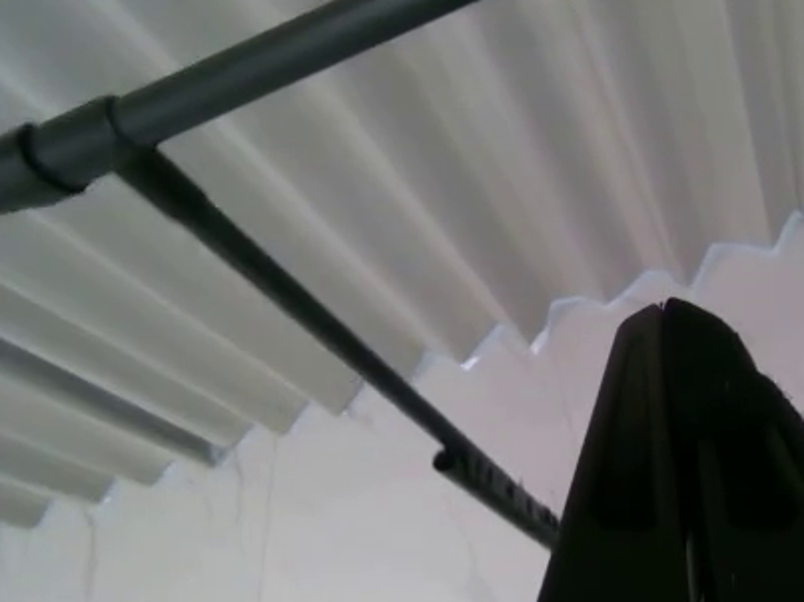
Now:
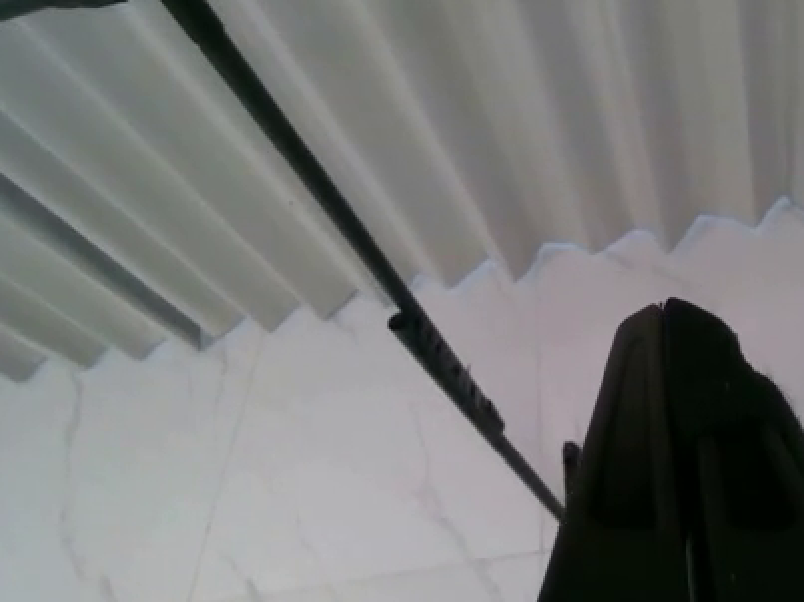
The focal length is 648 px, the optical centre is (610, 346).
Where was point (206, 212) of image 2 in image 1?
[198, 328]
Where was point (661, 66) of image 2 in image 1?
[654, 101]
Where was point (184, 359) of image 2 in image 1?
[197, 478]
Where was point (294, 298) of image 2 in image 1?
[301, 397]
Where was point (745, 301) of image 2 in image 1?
[777, 328]
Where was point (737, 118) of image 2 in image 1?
[740, 141]
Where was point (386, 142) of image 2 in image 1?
[376, 226]
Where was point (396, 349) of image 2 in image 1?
[417, 435]
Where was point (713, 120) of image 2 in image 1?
[714, 147]
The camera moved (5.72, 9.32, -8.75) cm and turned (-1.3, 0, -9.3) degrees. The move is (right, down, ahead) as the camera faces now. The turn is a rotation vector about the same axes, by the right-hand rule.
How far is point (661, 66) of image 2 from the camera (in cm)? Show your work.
Match in image 1: (654, 101)
Lens distortion: small
Without the rotation = (654, 101) rotated by (1.3, 0, 9.3) degrees = (695, 95)
Shift in x = 695 - 661 = 34 px
Pixels from centre = 695 - 610 = 85 px
Depth = (focal length × move right - pixels from centre × move ahead) / shift = (648 × 5.72 - 85 × (-8.75)) / 34 = (3706.56 - (-743.75)) / 34 = 4450.31 / 34 = 130.9 cm
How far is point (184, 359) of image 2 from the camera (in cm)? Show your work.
Match in image 1: (197, 478)
Lens distortion: small
Without the rotation = (197, 478) rotated by (1.3, 0, 9.3) degrees = (184, 395)
Shift in y = 395 - 359 = 36 px
Pixels from centre = 395 - 346 = 49 px
Depth = (focal length × move down - pixels from centre × move ahead) / shift = (648 × 9.32 - 49 × (-8.75)) / 36 = (6039.36 - (-428.75)) / 36 = 6468.11 / 36 = 179.7 cm
